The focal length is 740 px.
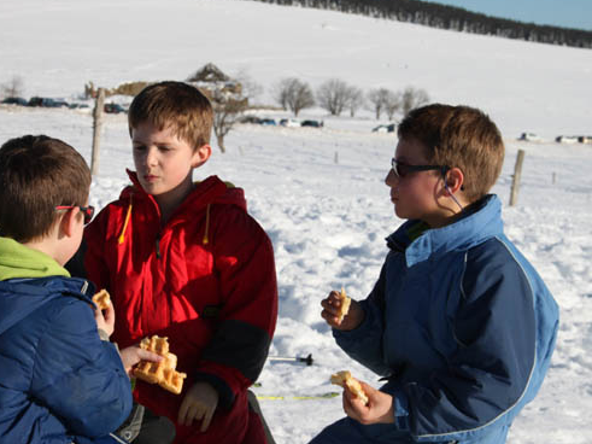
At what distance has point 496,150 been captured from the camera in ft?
7.63

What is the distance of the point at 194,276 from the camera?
8.83 ft

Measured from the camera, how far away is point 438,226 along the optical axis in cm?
244

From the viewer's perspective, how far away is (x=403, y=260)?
8.22ft

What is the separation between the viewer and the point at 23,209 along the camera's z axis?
1858mm

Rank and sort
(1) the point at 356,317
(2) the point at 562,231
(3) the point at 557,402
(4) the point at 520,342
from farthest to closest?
(2) the point at 562,231
(3) the point at 557,402
(1) the point at 356,317
(4) the point at 520,342

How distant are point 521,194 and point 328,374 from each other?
1629cm

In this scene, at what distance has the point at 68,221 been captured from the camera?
1939 millimetres

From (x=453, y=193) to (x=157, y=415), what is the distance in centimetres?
116

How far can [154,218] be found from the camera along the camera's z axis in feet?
9.00

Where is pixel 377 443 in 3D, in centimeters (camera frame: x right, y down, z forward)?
(27, 73, 243)

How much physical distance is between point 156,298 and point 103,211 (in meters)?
0.44

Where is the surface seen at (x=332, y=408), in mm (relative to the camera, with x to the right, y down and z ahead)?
(180, 927, 3661)

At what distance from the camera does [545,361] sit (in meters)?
2.30

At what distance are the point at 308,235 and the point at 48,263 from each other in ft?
17.3

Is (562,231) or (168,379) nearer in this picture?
(168,379)

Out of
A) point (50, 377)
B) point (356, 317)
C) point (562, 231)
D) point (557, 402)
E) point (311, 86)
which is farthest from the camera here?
point (311, 86)

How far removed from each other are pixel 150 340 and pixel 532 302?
1211mm

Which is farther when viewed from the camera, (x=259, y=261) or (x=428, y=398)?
(x=259, y=261)

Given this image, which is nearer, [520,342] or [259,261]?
[520,342]

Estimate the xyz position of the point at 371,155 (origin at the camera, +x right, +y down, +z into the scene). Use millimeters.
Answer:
(3019, -2666, 29766)

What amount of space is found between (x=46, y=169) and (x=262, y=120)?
41.0 metres

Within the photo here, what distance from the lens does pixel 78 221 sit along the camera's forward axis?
6.50 ft
